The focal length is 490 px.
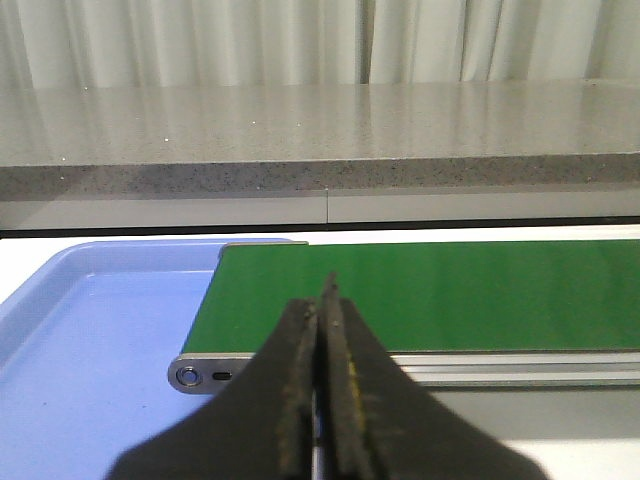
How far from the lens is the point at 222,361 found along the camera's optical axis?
11.80 inches

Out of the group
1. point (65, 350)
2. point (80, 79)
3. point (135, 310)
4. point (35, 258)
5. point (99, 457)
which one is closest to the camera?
point (99, 457)

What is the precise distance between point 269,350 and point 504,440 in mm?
293

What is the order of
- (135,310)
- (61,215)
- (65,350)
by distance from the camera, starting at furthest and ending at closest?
(61,215), (135,310), (65,350)

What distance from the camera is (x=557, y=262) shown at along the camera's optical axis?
15.71 inches

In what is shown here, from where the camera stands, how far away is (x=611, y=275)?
1.243ft

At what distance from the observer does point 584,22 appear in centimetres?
110.6

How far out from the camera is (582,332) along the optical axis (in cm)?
31.6

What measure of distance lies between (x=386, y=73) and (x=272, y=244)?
0.816 metres

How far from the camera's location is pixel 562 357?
301 mm

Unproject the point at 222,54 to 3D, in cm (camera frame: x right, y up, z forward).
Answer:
(-21.6, 35.9, 108.3)

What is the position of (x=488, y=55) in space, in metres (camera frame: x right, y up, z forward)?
(0.383, 0.371, 1.128)

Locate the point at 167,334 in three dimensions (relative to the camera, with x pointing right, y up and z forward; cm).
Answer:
(-13.3, -10.1, 42.8)

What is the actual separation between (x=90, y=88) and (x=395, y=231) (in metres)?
0.849

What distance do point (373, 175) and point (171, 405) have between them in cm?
35.1

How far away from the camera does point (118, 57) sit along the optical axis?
107.7 centimetres

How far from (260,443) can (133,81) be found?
1.167 metres

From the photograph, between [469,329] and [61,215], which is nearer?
[469,329]

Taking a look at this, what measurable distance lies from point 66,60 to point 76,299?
2.590 ft

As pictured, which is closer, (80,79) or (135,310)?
(135,310)

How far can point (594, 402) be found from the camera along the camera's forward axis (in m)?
0.348

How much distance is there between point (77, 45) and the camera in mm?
1064

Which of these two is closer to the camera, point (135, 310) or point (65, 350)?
point (65, 350)
